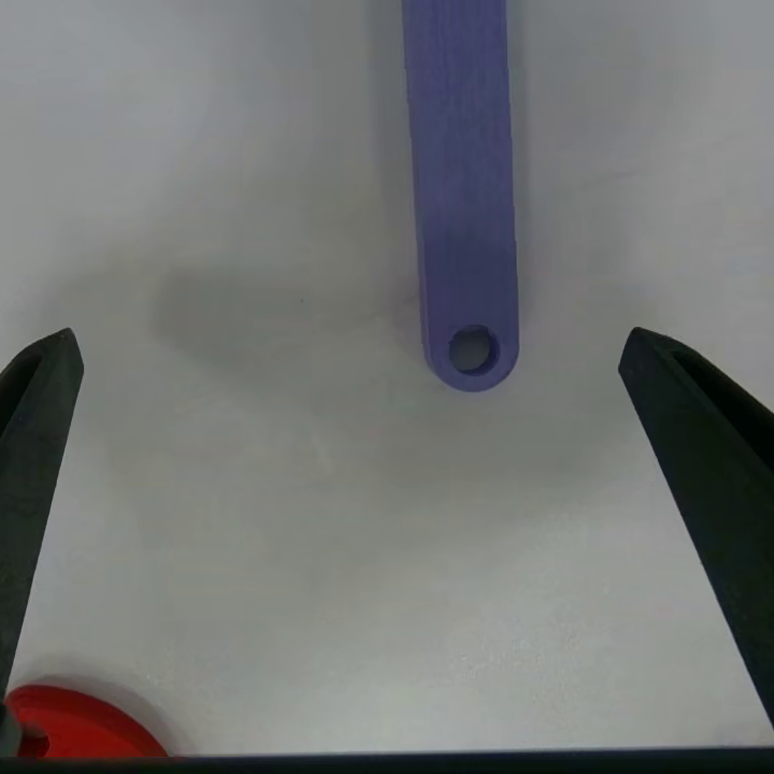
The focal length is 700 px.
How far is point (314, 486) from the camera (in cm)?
14.9
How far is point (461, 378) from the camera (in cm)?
13.8
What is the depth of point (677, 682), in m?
0.16
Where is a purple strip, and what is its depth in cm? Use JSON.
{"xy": [467, 240], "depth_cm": 13.4}
